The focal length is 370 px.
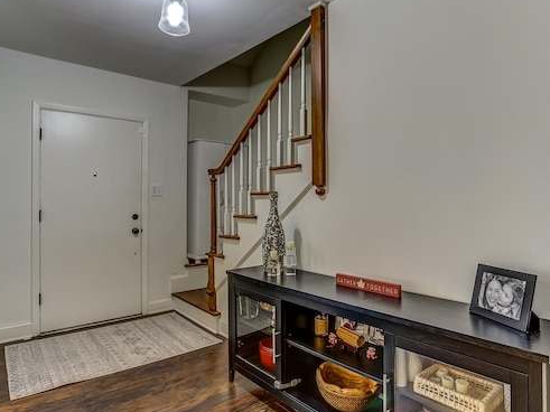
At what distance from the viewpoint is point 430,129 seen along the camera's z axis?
183 centimetres

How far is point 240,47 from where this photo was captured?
3.03 m

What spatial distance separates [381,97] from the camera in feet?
6.75

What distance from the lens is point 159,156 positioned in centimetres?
391

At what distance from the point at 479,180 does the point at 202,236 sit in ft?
10.1

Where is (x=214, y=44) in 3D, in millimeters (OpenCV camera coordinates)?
(-477, -1278, 2957)

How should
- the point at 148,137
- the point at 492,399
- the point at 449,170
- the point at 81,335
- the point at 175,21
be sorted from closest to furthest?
the point at 492,399
the point at 449,170
the point at 175,21
the point at 81,335
the point at 148,137

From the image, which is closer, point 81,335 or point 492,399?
point 492,399

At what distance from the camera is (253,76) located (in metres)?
4.73

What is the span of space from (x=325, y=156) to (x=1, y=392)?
2.46m

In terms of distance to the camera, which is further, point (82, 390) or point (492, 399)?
point (82, 390)

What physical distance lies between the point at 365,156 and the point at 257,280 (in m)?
0.97

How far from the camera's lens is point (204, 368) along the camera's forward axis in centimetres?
260

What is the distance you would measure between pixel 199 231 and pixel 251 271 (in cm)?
187

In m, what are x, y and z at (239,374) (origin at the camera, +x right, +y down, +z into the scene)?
(-0.24, 1.14, 2.50)

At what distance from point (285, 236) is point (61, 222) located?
216cm

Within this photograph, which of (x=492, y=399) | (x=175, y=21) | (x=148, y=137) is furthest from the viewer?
(x=148, y=137)

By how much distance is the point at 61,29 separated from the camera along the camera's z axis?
273 cm

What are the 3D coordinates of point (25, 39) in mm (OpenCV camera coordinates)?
(-1926, -1282, 2898)

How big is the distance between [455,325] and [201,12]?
7.64 ft

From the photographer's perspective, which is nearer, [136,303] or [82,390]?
[82,390]

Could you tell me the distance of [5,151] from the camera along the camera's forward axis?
3.11 meters

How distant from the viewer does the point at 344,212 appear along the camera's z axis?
7.40 feet
